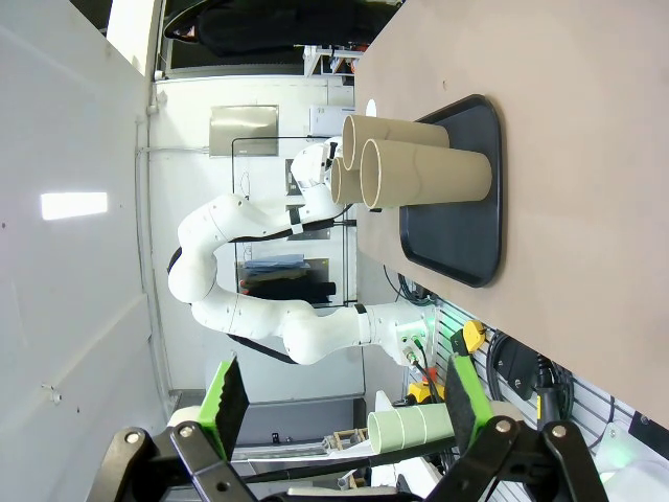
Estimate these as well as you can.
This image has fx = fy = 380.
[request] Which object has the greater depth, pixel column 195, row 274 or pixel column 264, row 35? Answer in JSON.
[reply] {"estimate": "pixel column 264, row 35"}
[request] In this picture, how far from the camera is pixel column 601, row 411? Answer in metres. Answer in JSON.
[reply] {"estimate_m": 0.415}
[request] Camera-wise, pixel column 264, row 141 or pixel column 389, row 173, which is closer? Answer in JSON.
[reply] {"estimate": "pixel column 389, row 173"}
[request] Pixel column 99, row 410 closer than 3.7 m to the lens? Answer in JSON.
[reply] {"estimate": true}
